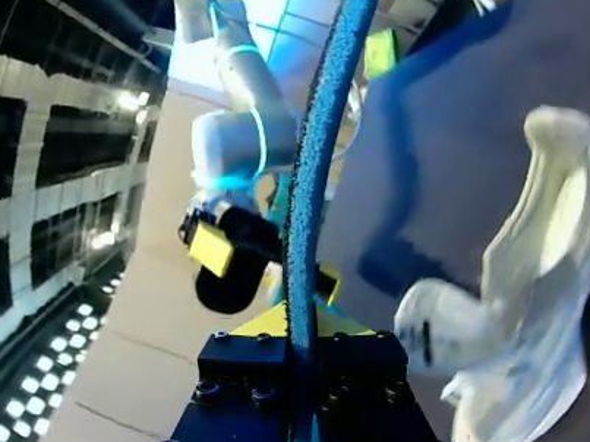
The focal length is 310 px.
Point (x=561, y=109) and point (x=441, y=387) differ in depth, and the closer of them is point (x=561, y=109).
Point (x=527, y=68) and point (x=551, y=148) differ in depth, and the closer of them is point (x=551, y=148).
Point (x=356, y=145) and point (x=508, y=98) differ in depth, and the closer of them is point (x=508, y=98).
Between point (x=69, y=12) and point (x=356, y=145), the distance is 194.6 in.
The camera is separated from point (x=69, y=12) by 113.7 in.
